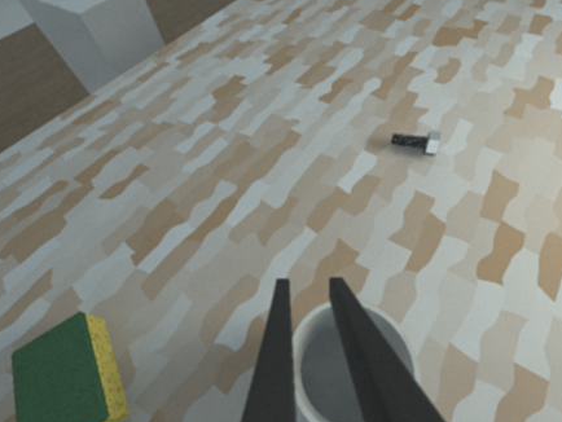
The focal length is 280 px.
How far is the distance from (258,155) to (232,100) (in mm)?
132

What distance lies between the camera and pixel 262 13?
1.937ft

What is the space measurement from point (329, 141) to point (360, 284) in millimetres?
190

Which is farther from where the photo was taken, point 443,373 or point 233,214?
point 233,214

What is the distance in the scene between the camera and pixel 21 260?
0.321 metres

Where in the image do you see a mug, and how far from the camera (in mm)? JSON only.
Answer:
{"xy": [334, 376], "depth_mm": 224}

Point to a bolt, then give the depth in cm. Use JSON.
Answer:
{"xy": [418, 141], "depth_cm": 32.8}

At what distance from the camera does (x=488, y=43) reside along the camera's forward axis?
443 mm

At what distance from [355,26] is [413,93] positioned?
0.716 ft

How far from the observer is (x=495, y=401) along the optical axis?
0.681 ft

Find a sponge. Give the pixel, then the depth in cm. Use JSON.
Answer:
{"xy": [66, 388], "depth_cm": 21.4}

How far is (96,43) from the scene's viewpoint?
105.1cm

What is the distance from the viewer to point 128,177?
0.373 metres

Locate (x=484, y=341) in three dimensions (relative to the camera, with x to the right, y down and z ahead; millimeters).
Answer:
(164, 105, 229)

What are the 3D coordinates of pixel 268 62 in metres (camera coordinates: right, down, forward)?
(-0.022, -0.257, 0.485)

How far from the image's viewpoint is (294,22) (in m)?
0.553

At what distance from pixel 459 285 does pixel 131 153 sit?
0.426 m

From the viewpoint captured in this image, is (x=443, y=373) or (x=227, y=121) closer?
(x=443, y=373)

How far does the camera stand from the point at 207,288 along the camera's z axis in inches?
10.97

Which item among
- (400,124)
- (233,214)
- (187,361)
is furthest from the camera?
(400,124)
